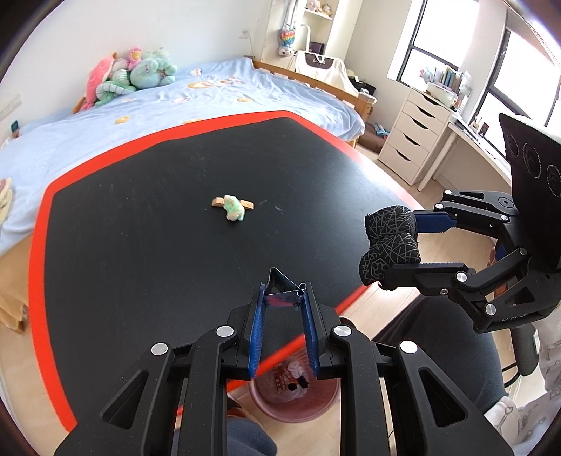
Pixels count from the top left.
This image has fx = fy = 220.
- viewer distance to the surface at (352, 213): 13.5 inches
- the surface at (352, 213) to the surface at (440, 279) dist: 9.9 inches
- farther target (the surface at (246, 62), the surface at (190, 160)): the surface at (246, 62)
- 3D distance between the surface at (246, 62) and the surface at (190, 160): 55.4 inches
- nearer the camera, the surface at (145, 286) or the surface at (236, 315): the surface at (236, 315)
- the surface at (257, 333) distance to camera: 3.2 inches
- the surface at (440, 279) depth (from camera): 3.9 inches
